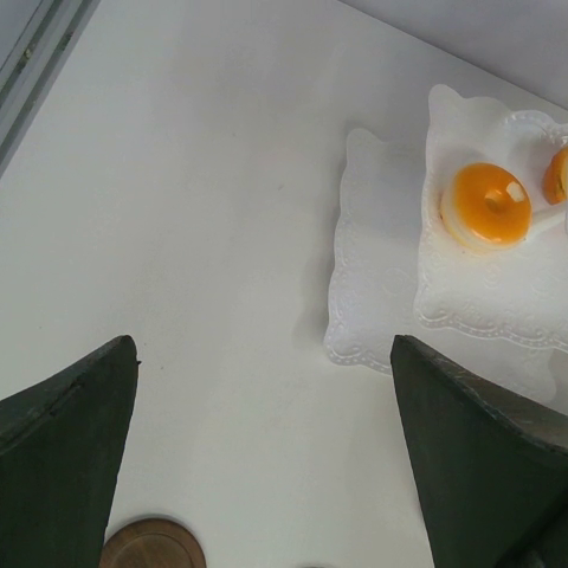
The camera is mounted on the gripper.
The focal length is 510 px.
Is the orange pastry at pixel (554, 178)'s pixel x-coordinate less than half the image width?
no

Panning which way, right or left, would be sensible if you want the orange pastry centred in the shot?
right

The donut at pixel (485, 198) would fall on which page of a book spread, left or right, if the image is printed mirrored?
left

